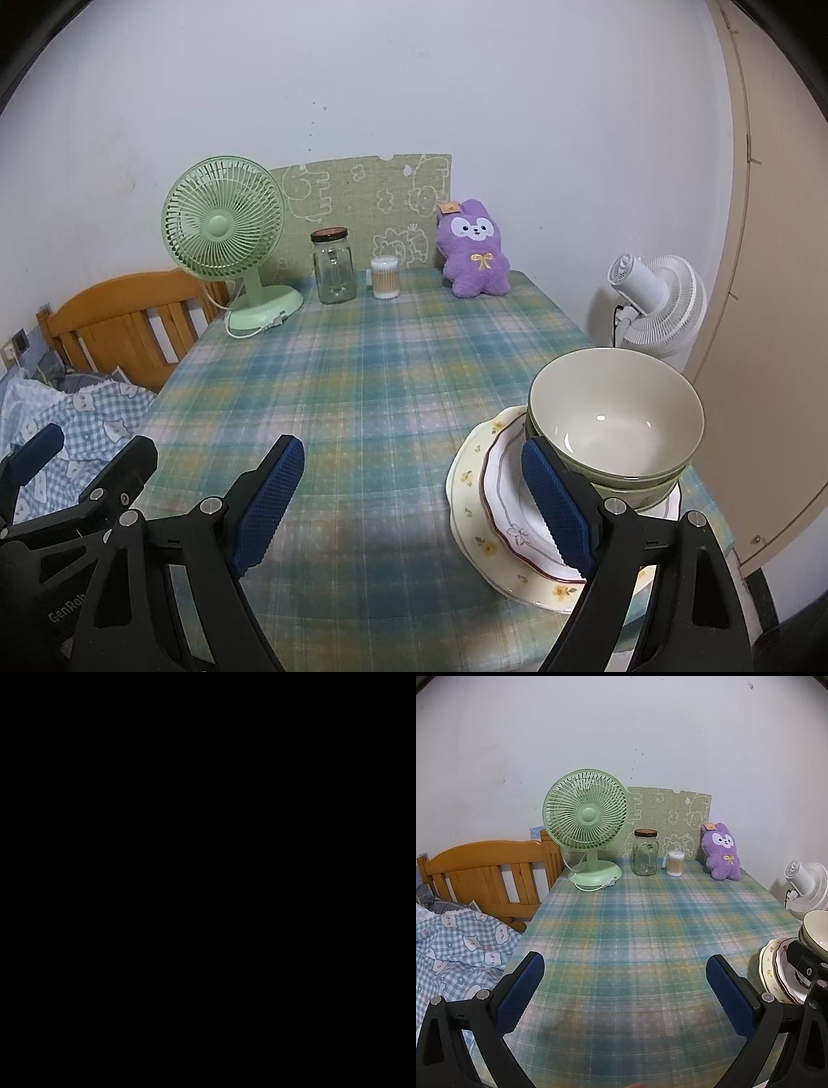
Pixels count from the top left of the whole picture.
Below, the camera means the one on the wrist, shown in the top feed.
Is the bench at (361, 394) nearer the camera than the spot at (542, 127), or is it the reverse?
bench at (361, 394)
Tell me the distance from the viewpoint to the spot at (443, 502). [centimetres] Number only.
26
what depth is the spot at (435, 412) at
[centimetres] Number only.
35
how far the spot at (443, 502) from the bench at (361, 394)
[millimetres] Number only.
176
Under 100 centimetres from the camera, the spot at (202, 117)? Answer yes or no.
yes
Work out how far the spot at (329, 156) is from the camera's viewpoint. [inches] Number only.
22
